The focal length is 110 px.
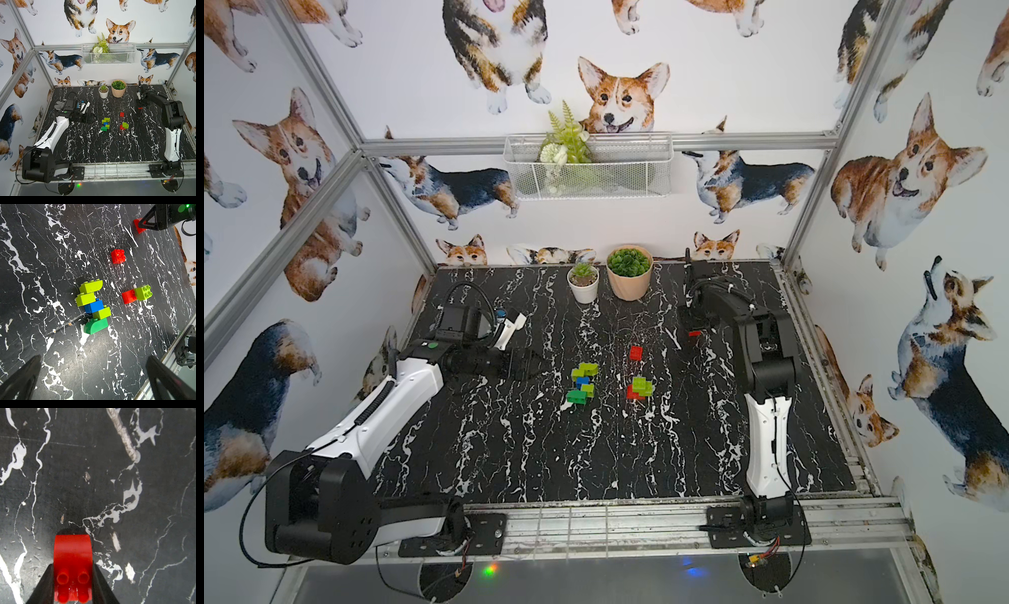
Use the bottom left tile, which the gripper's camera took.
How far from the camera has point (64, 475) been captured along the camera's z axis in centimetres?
9.4

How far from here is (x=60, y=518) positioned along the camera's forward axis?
3.85 inches

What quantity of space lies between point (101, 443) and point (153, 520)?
8.4 centimetres

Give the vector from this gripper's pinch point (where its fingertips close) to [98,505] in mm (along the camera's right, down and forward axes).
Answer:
(20, -52, 13)

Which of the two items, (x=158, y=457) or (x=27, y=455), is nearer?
(x=27, y=455)

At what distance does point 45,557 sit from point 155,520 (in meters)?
0.11

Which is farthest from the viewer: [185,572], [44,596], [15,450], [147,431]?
[185,572]

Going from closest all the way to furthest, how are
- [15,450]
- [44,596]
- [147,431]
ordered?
[44,596] → [15,450] → [147,431]

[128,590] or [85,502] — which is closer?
[85,502]

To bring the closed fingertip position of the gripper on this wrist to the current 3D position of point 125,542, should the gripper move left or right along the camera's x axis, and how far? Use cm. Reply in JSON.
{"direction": "right", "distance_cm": 4.6}

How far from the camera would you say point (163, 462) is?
0.12 meters

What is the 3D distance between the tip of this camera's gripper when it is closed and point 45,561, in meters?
0.03

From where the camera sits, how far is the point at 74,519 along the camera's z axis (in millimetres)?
101

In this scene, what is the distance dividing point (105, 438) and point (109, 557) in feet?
0.34

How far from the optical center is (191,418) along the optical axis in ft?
0.39

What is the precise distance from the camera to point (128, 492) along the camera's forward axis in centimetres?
11.1

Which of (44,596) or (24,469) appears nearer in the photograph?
(44,596)

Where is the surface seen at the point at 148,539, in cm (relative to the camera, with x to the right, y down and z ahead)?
(4.8, 3.2, 12.3)

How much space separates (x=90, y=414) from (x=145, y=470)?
2.60 inches

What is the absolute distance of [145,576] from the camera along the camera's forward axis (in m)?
0.13

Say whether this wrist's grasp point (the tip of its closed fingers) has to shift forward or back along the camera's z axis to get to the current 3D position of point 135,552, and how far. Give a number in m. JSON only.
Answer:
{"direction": "forward", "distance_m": 0.029}

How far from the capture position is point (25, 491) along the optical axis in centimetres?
8.7

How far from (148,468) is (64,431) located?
0.08 metres

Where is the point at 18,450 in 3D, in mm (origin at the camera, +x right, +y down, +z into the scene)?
(-67, -44, 82)

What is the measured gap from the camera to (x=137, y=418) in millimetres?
105

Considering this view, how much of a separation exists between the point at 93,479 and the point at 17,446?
0.232ft

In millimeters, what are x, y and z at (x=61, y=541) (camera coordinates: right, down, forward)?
(-31, 28, 87)
